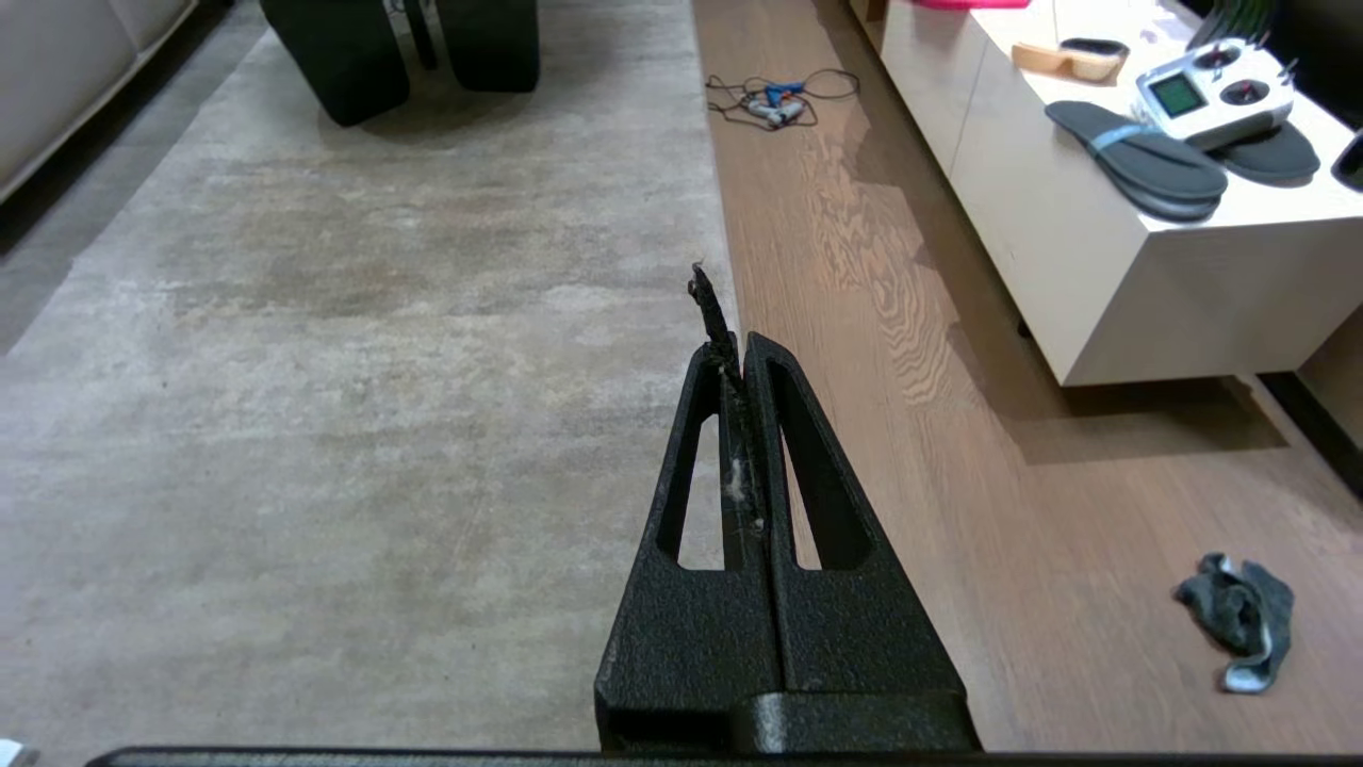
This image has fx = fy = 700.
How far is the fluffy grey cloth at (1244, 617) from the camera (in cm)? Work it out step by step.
Actual span ≈ 11.2 cm
Edge pixels: (1211, 635), (1292, 592)
Span in the image = √((1292 − 1211)² + (635 − 592)²) = 92 px
Distance from the camera = focal length × actual span ÷ span in the image = 700 × 11.2 ÷ 92 = 85.2 cm
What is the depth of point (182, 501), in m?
1.099
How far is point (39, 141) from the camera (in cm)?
158.9
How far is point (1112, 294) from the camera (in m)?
0.924
